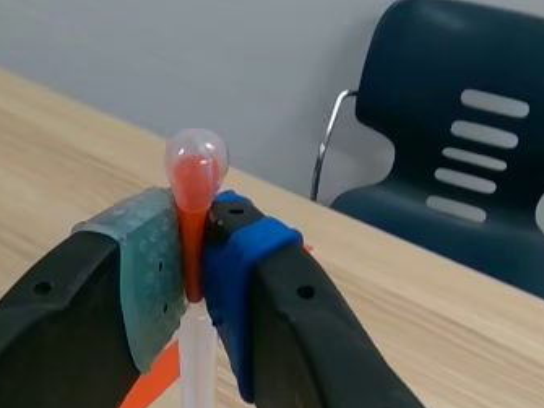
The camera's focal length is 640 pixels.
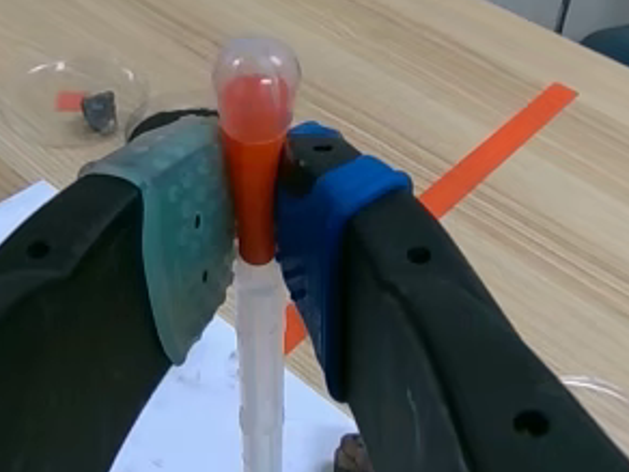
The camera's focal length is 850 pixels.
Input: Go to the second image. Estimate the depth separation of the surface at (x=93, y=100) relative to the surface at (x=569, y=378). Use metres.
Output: 0.084
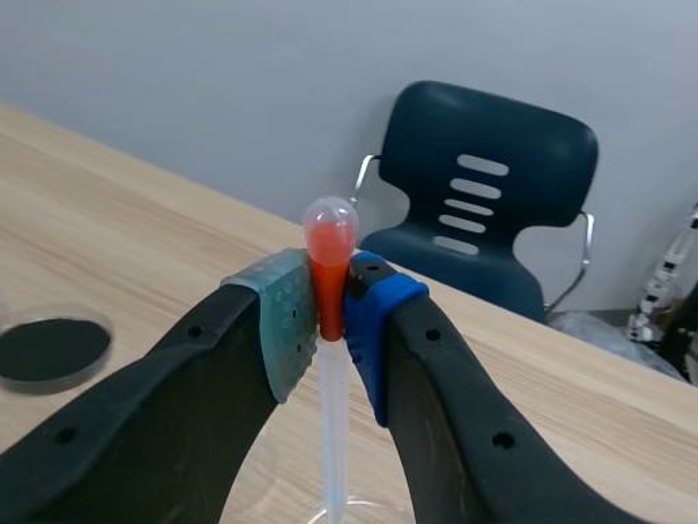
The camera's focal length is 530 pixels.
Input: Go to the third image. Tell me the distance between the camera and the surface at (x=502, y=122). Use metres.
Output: 1.076
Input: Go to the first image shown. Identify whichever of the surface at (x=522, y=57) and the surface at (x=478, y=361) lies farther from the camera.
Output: surface at (x=522, y=57)
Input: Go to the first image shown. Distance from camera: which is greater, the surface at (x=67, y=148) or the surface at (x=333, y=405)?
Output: surface at (x=67, y=148)
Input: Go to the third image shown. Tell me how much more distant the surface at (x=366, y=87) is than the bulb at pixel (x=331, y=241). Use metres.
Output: 1.017
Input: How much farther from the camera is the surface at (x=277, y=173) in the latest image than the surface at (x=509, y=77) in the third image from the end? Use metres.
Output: 0.211
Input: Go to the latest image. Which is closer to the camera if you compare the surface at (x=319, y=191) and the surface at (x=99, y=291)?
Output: surface at (x=99, y=291)
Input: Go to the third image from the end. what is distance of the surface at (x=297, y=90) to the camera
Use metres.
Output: 1.158
